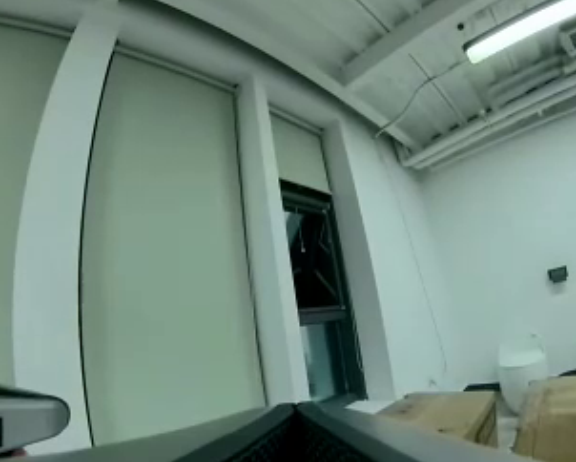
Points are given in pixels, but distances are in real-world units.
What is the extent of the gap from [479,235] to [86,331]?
2.943 meters

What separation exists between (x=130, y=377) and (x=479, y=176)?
3.078 m

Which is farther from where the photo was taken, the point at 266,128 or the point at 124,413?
the point at 266,128

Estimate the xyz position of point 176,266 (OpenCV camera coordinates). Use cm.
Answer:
(-47.2, 14.2, 117.2)

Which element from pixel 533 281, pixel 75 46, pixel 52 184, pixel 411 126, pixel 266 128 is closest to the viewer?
pixel 52 184

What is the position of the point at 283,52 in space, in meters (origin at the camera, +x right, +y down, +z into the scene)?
(-0.034, -1.120, 1.696)

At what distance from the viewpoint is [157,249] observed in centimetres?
114.5

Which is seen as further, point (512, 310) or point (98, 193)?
point (512, 310)

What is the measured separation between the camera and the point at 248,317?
1305 millimetres

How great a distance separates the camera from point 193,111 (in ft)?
4.992

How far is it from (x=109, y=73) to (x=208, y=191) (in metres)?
0.802

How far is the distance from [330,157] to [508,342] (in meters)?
2.122

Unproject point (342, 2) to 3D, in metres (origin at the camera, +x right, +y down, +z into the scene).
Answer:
(0.322, -1.425, 1.567)

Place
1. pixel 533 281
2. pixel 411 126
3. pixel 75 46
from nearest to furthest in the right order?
1. pixel 75 46
2. pixel 533 281
3. pixel 411 126

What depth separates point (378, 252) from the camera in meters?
1.864

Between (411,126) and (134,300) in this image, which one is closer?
(134,300)

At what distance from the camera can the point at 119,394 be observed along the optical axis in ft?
2.779

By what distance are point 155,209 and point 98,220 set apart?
0.246 metres

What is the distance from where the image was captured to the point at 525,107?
1914 mm

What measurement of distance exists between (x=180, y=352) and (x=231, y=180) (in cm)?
89.8

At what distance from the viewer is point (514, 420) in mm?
1418

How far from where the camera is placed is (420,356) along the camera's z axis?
5.913ft

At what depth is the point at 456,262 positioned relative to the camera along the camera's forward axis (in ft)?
8.198
